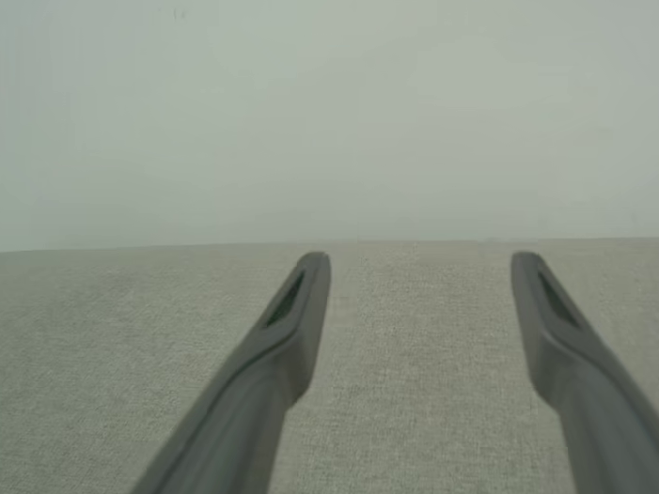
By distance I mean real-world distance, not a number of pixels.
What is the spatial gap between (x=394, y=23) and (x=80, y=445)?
1.734ft

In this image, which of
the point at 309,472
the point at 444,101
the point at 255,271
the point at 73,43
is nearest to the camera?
the point at 309,472

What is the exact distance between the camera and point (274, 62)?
636 millimetres

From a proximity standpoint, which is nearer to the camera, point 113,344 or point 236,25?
point 113,344

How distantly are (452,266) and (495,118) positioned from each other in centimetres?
27.3

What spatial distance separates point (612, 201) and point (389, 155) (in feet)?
1.038

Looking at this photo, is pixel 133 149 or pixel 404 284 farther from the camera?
pixel 133 149

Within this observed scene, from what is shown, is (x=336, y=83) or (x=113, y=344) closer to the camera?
(x=113, y=344)

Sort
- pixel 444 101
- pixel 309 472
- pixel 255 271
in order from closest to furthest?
pixel 309 472, pixel 255 271, pixel 444 101

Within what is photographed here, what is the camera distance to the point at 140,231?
2.759ft

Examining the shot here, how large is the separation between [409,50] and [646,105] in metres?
0.307

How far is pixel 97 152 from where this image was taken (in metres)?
0.791

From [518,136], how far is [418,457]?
1.553 feet

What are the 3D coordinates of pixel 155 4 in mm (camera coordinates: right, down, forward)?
(-229, -324, 650)

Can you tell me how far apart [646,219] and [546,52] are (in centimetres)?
27.0

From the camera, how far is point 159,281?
1.561ft

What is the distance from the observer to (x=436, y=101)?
1.939 feet

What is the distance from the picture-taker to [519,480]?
0.698 feet

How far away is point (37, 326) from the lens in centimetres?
43.0

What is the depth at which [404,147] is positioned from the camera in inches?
24.91

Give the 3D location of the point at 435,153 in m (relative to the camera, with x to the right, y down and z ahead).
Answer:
(0.145, -0.130, 0.621)

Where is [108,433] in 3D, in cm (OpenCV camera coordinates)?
(-12.9, 11.0, 29.7)

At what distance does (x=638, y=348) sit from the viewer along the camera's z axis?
0.270m
